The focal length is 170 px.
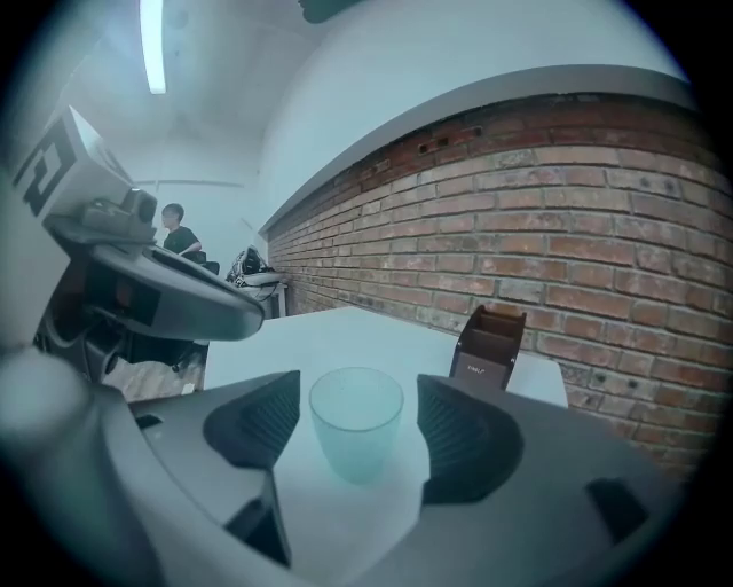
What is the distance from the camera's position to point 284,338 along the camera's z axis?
0.457m

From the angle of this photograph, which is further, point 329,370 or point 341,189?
point 341,189

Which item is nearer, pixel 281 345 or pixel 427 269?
pixel 281 345

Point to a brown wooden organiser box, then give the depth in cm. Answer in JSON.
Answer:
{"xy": [487, 343], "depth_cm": 26.1}

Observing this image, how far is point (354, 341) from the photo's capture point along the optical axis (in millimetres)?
467

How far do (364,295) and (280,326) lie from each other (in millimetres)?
378

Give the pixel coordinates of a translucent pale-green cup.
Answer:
[357, 422]

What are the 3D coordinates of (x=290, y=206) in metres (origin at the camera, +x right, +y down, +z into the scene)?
(-0.574, -0.676, 1.243)

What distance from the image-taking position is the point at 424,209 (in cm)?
52.3

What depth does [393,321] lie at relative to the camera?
622 mm

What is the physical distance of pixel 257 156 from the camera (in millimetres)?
1886

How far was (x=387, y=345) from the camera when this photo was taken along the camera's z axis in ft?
1.443

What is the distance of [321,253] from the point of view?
1040 mm

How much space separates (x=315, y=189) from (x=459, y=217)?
0.891m

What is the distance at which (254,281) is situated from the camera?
1291 mm

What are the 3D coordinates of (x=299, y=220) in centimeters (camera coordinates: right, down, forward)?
(-50.1, -56.5, 127.8)

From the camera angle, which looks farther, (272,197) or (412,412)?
(272,197)

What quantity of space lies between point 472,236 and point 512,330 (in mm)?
281

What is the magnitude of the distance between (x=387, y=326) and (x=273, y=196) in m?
1.535
